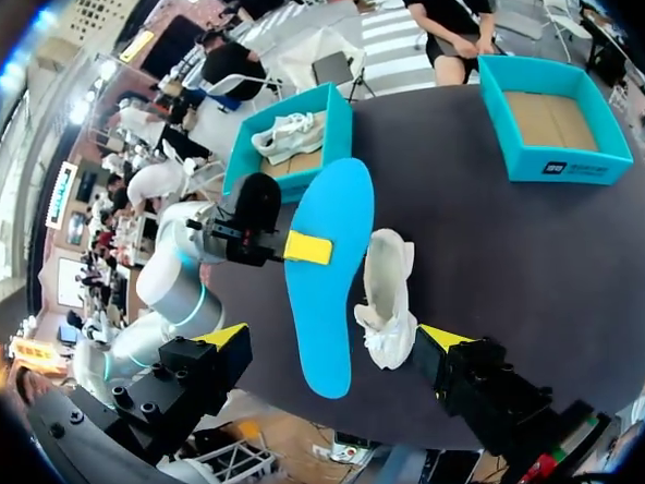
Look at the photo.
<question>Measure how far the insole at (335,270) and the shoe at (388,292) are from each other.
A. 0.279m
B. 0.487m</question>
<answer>A</answer>
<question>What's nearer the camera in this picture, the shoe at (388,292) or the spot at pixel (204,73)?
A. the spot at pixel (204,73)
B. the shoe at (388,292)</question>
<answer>B</answer>
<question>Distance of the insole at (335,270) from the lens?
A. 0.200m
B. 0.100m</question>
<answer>A</answer>
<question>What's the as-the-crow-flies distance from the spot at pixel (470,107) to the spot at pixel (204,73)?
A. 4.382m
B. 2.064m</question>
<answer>B</answer>
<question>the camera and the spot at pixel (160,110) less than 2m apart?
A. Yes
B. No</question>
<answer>B</answer>
